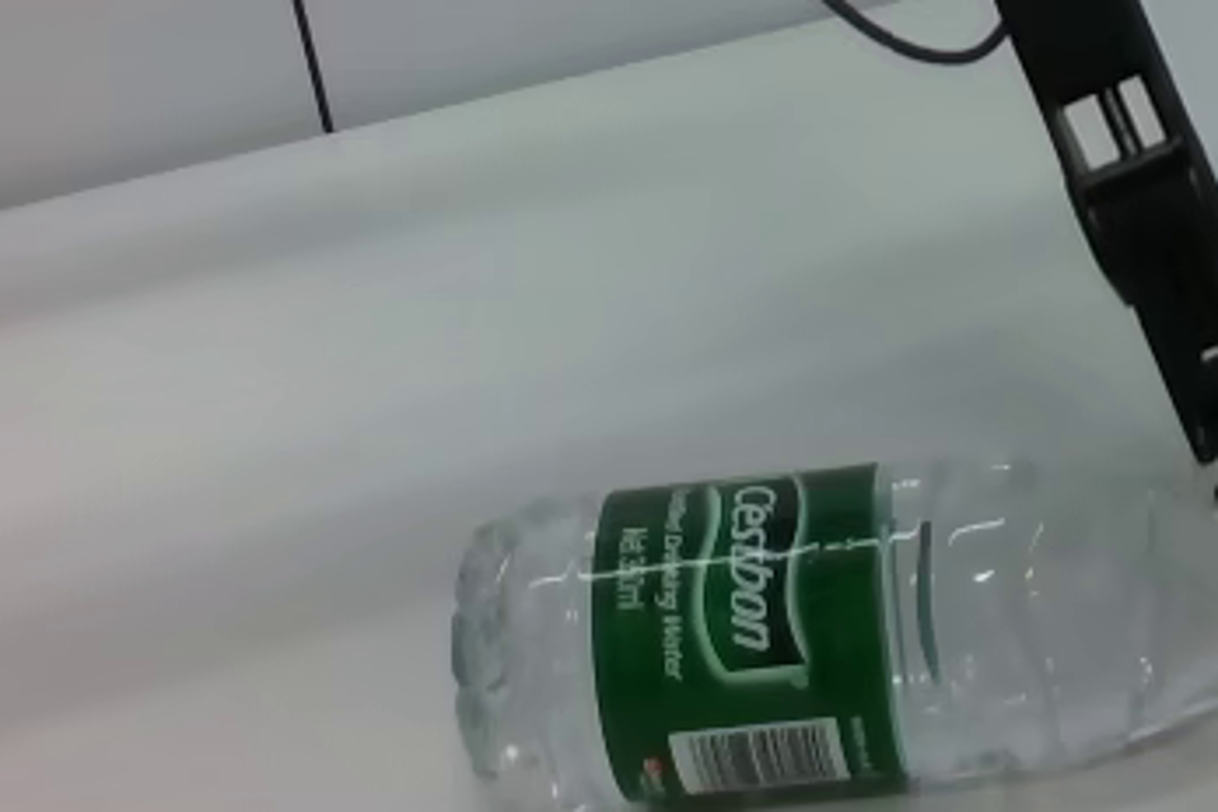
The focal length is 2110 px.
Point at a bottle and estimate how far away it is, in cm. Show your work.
Pixel: (866, 628)
Edge pixels: (904, 466), (933, 783)
Apparent size = √((933 − 904)² + (783 − 466)²) = 318 px
Physical size ≈ 6.0 cm
Depth = focal length × physical size ÷ apparent size = 2110 × 6.0 ÷ 318 = 39.8 cm
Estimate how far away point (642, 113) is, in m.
0.88
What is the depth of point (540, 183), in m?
0.81
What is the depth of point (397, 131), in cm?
90.2
